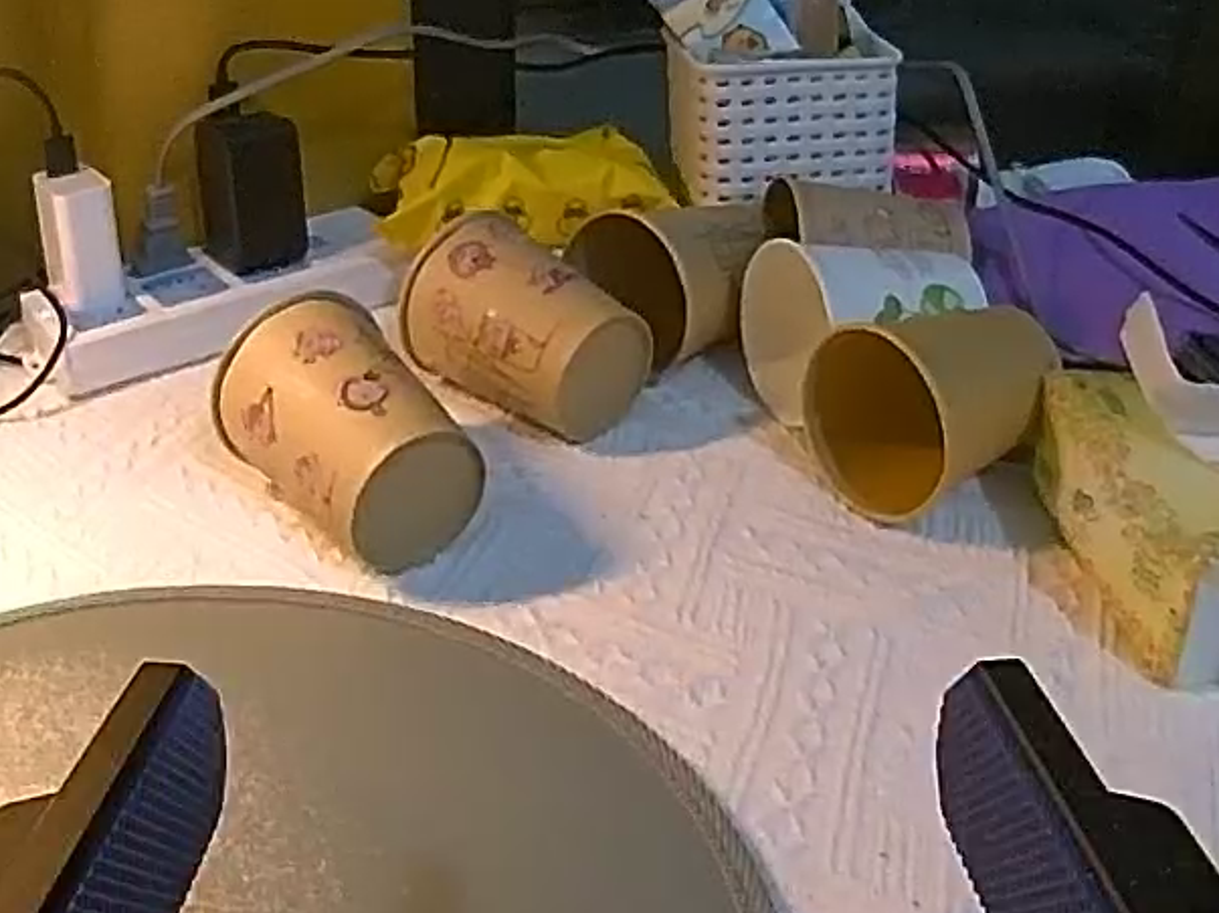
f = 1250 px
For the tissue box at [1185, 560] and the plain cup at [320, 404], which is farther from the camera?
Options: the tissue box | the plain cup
the plain cup
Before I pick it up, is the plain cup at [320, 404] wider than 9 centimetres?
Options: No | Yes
No
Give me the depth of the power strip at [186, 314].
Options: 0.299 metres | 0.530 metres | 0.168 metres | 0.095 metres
0.530 metres
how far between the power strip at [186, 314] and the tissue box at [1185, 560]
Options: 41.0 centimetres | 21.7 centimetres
41.0 centimetres
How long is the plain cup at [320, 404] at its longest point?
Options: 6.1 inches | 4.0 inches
4.0 inches
